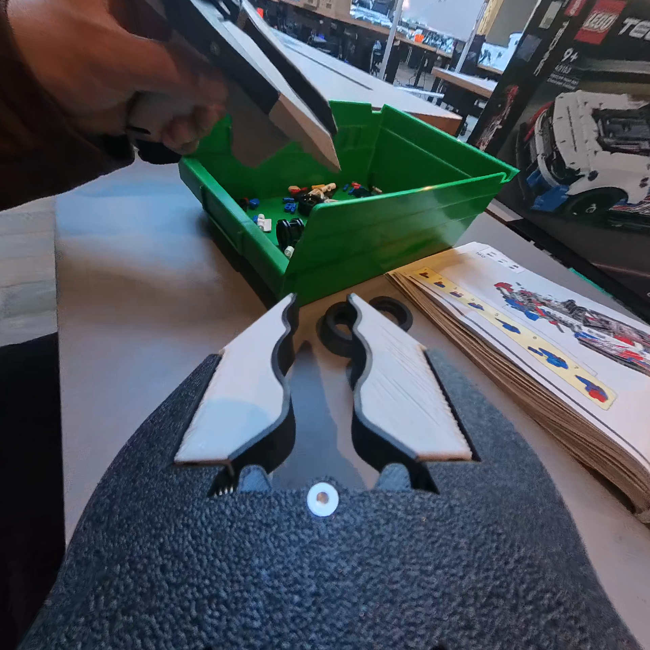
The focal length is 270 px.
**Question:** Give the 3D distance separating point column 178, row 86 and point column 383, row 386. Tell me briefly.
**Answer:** Between point column 178, row 86 and point column 383, row 386, the distance is 21.0 cm.

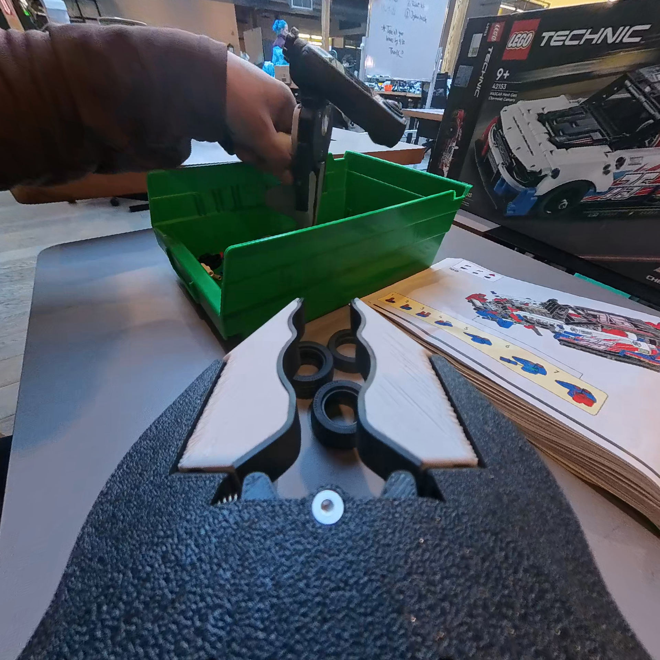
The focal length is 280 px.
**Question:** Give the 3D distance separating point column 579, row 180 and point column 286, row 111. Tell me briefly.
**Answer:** Between point column 579, row 180 and point column 286, row 111, the distance is 40.9 cm.

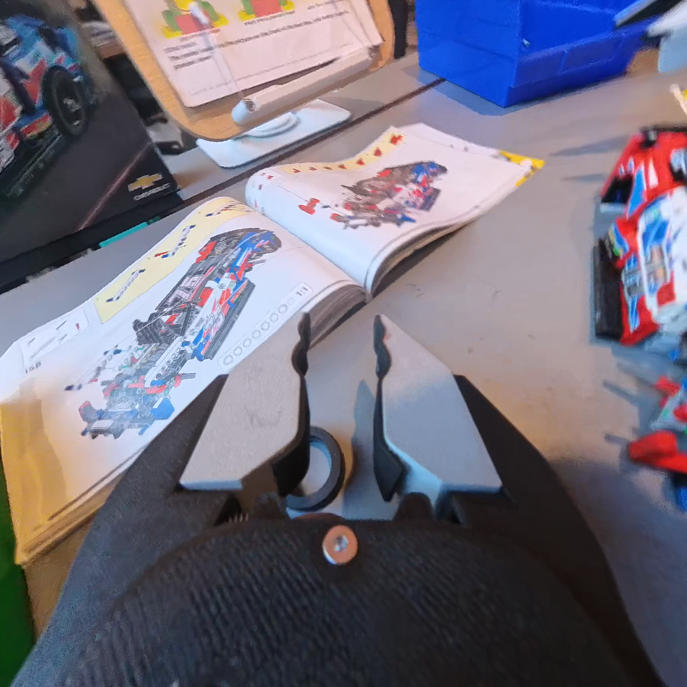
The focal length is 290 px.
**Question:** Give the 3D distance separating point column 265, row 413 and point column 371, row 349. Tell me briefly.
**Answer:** Between point column 265, row 413 and point column 371, row 349, the distance is 13.5 cm.

